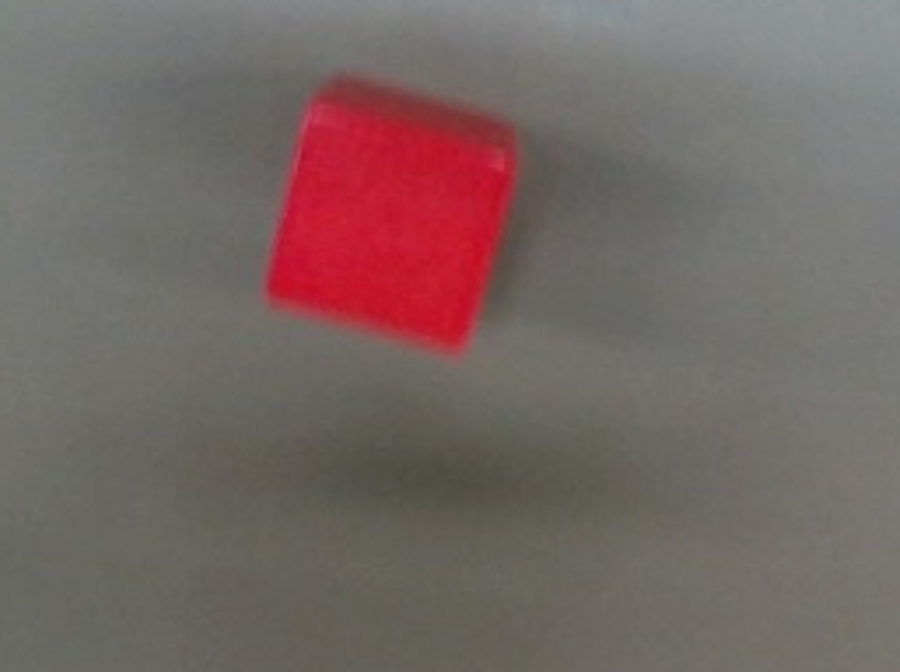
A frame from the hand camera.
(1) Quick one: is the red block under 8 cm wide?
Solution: Yep.
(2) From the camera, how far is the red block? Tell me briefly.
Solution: Measured from the camera, the red block is 32.9 cm away.
